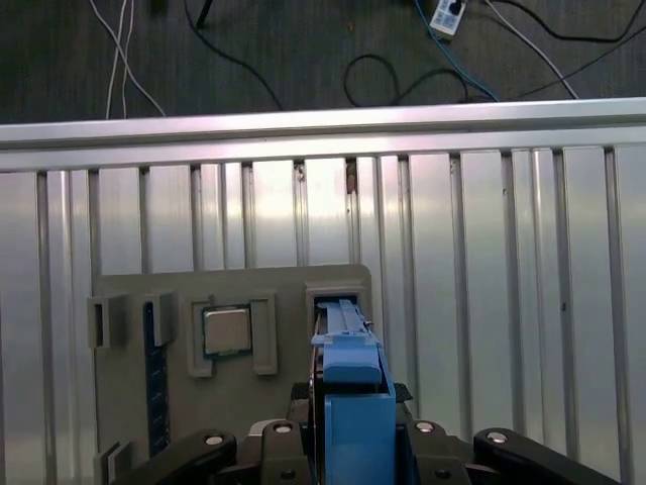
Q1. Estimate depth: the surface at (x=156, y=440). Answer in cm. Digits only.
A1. 27.9

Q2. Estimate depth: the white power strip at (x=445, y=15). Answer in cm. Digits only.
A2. 113.5

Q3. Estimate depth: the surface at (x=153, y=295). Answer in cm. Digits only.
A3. 27.8

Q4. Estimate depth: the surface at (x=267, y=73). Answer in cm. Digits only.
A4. 114.9

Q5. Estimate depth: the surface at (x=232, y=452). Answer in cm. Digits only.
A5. 10.4

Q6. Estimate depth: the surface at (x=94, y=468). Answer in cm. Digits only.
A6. 27.6

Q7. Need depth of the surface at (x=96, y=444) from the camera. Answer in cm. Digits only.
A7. 30.4

